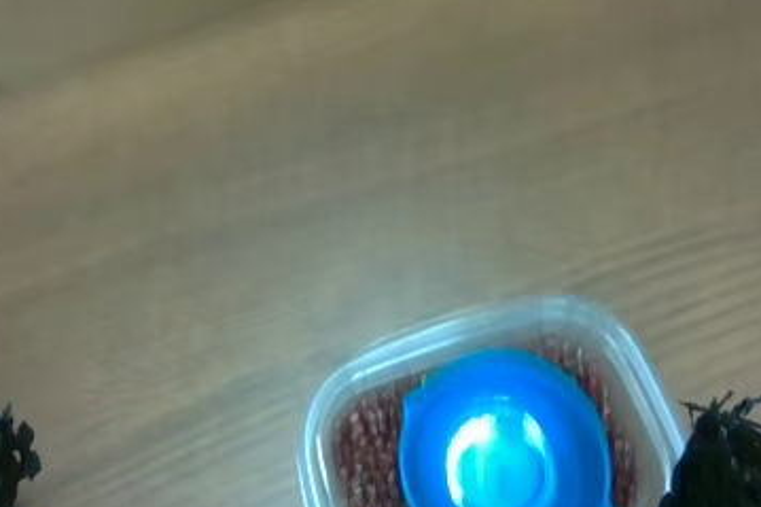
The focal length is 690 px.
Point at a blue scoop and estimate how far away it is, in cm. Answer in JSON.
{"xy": [507, 469], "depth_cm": 29.5}
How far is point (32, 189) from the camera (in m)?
0.466
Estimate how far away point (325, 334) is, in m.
0.399
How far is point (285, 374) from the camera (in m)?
0.392
